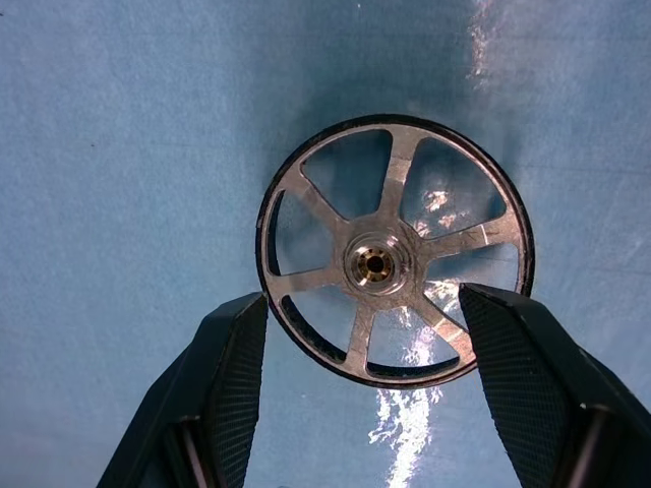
Along the viewing direction, how far away is the spot at pixel x=490, y=310?
Answer:
Approx. 89 millimetres
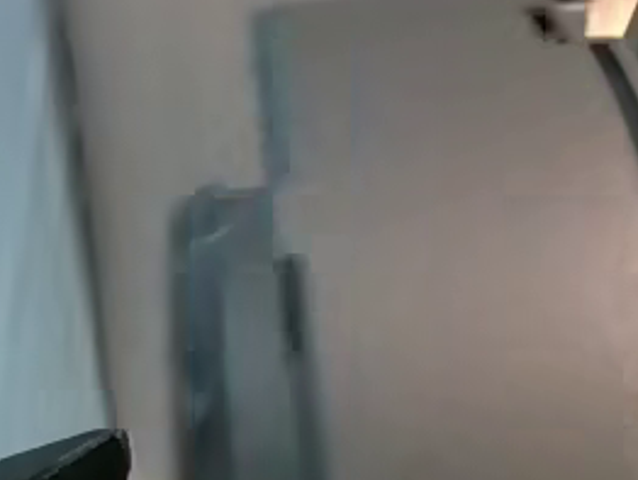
Along the viewing direction, how far away is the spot at pixel x=439, y=142?
Answer:
Approx. 90 millimetres
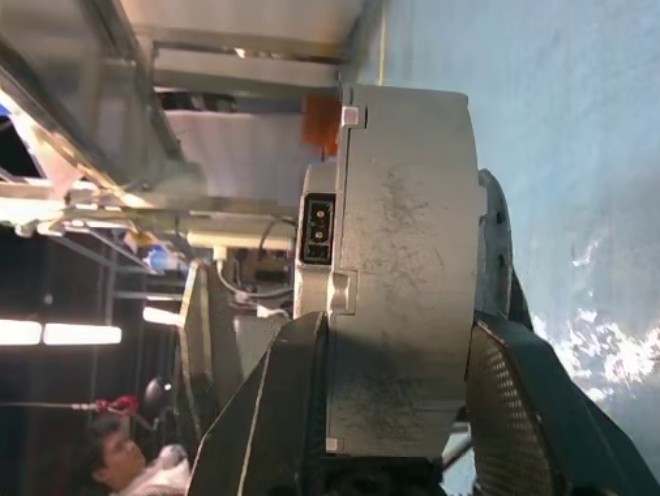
Along the viewing direction, how far away is the spot at pixel x=290, y=373?
Answer:
Approx. 74 millimetres
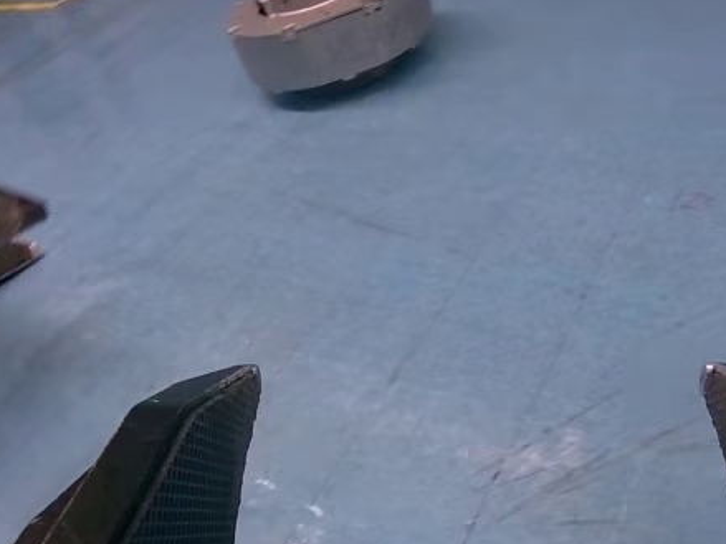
Along the viewing direction, how far away is the spot at pixel x=672, y=184?
Answer:
Approx. 194 millimetres
